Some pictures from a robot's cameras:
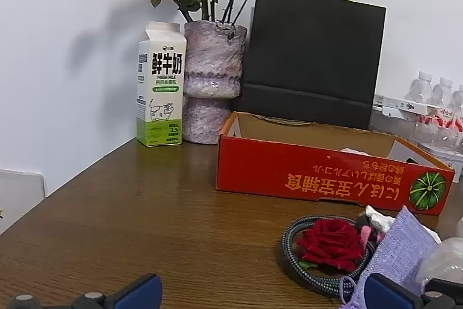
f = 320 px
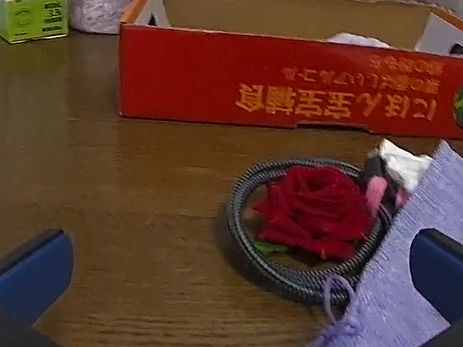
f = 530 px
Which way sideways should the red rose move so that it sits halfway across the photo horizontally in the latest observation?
Left.
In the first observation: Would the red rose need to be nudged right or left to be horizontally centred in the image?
Left.
